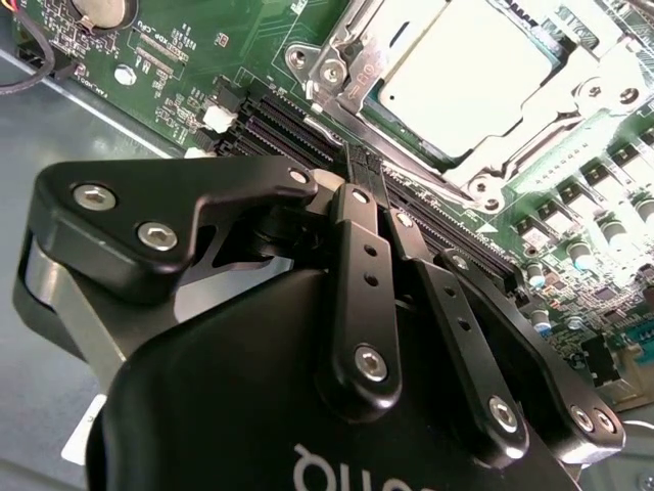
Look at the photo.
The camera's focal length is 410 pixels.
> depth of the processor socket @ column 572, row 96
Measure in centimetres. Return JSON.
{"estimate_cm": 13.0}
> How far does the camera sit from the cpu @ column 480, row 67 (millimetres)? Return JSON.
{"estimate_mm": 128}
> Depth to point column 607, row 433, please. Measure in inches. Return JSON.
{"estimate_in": 3.5}
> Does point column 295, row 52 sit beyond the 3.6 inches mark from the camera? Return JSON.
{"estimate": true}
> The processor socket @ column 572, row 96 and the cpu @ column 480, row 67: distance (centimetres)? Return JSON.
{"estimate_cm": 3.2}
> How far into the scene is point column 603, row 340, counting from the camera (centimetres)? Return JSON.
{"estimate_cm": 20.2}
